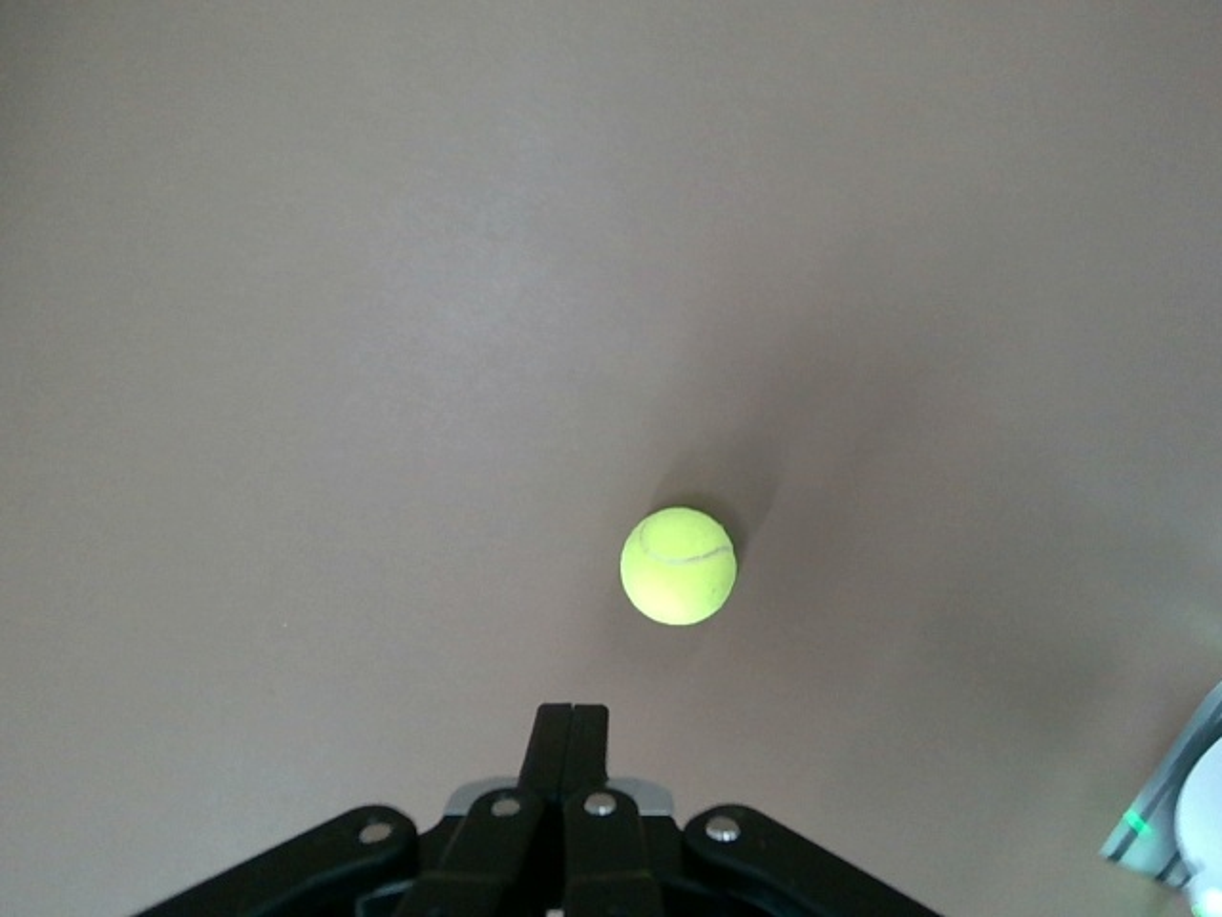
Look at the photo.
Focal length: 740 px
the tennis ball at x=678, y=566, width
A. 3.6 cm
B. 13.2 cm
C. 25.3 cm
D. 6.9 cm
D
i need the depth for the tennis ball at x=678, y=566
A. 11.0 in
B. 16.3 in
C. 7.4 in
B
